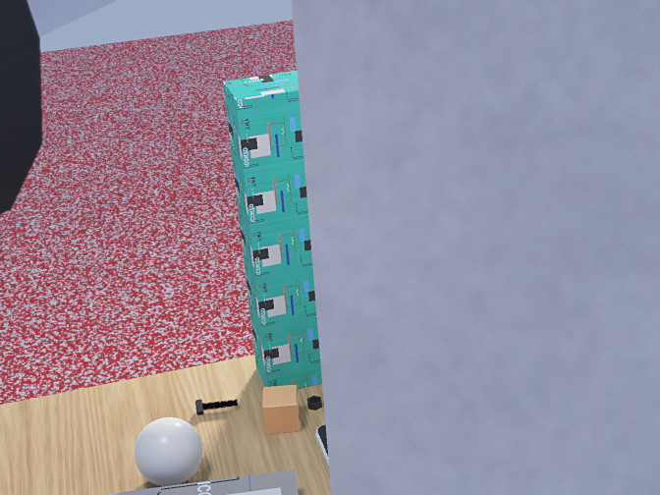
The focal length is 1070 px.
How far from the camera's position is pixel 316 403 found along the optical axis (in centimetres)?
98.2

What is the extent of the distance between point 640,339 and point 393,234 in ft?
0.310

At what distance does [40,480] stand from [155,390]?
149mm

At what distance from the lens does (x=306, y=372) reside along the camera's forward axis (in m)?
1.009

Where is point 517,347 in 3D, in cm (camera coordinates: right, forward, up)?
(6.7, 38.2, -3.6)

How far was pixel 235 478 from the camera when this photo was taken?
86.7 centimetres

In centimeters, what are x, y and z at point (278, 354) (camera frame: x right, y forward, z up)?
(-4.8, 99.1, -9.9)

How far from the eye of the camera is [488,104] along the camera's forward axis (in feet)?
1.135

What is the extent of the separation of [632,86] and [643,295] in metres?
0.071

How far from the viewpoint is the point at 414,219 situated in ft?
1.249

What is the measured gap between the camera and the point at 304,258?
3.134ft

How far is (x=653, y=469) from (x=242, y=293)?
2528mm

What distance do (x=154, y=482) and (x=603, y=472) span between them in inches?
22.27

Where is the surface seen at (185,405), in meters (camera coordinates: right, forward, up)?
(-0.136, 1.005, -0.148)

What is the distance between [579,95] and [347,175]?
9.5 cm

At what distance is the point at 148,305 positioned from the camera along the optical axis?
2.851 meters

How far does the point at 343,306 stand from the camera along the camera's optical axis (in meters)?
0.416

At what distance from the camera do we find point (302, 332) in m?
0.989
